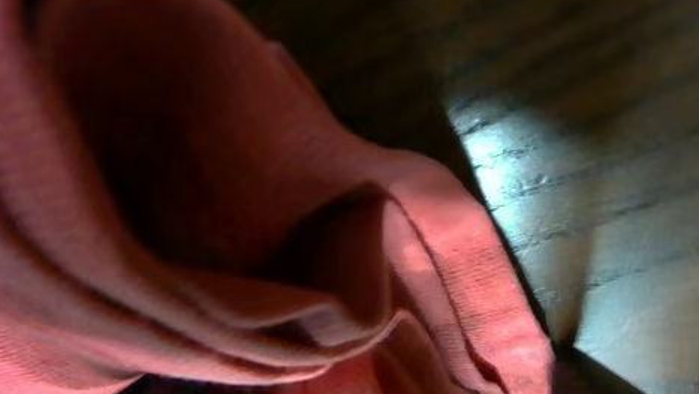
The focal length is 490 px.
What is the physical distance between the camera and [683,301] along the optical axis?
7.8cm

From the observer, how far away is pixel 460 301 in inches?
2.98

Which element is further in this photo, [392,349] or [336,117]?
[392,349]

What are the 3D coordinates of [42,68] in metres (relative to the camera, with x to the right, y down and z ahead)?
(-0.028, -0.012, 0.045)

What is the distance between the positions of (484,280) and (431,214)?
16 millimetres

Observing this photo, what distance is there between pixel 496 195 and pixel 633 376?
65mm

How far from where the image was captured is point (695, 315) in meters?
0.081

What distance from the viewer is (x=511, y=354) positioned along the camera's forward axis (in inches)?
3.26

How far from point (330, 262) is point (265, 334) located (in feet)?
0.041

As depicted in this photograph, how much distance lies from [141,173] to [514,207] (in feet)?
0.155

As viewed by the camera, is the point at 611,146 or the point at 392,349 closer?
the point at 611,146

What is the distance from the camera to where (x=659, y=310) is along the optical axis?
3.16 inches

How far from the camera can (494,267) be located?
71 mm

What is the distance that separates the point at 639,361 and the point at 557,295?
0.105 feet

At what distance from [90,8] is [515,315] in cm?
7.0

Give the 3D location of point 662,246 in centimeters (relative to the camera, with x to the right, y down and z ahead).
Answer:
(4.6, 0.7, 6.9)

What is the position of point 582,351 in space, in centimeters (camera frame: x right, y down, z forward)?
(4.5, 2.9, 9.0)

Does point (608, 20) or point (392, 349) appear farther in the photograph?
point (392, 349)

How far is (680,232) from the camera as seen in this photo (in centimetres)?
6.6

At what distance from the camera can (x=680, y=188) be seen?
6.1cm

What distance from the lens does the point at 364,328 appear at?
63mm
